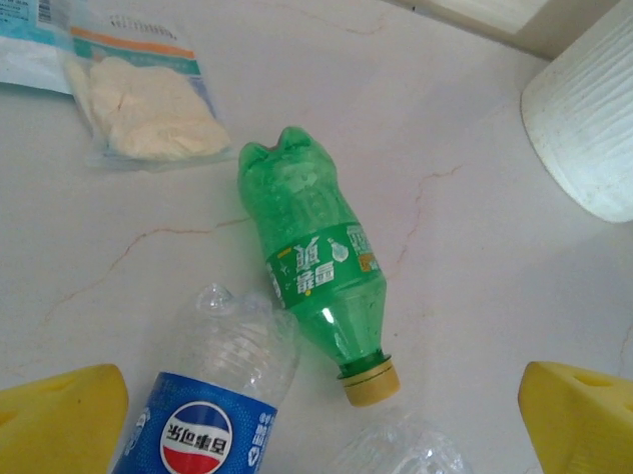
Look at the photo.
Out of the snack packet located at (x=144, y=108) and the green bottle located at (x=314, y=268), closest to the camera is the green bottle.
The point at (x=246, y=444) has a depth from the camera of 15.5 cm.
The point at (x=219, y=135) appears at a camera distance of 26.5 cm.
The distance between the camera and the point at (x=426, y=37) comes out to 45.3 cm.
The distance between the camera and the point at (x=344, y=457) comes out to 21.9 cm.
